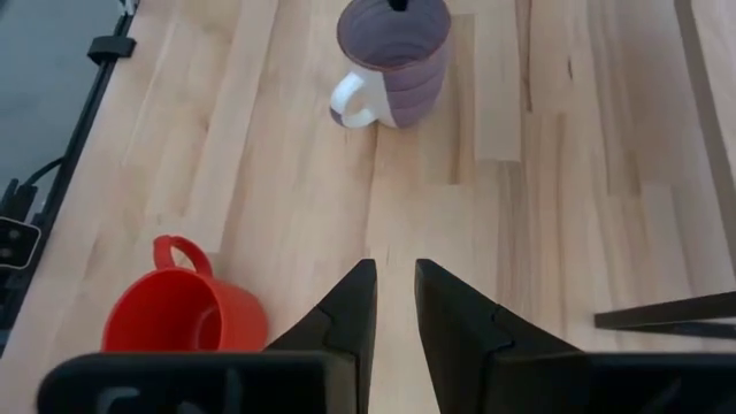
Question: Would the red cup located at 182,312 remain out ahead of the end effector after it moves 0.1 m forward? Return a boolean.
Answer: True

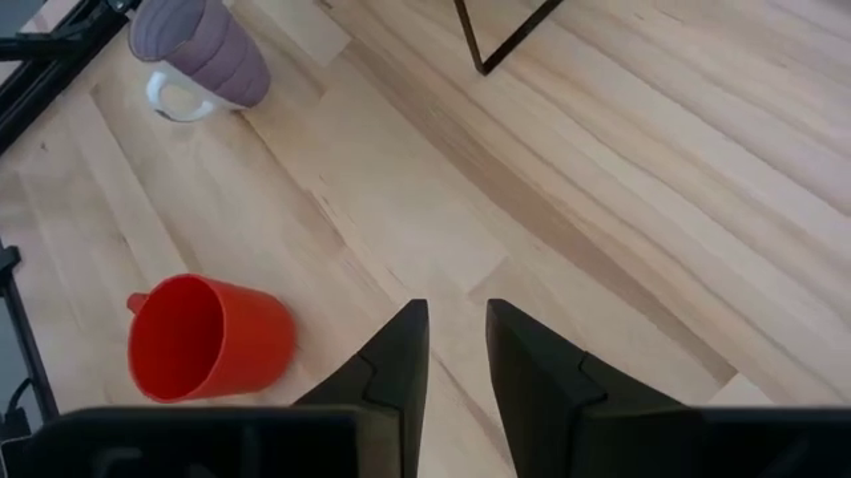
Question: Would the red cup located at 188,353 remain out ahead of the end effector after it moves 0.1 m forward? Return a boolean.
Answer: True

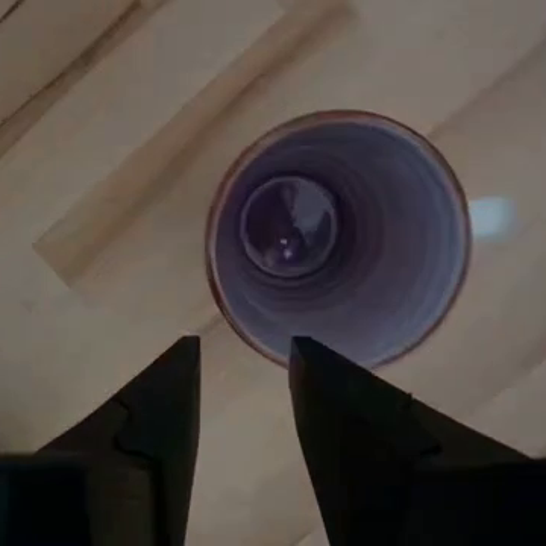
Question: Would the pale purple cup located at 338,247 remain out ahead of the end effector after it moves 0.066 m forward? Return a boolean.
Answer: True

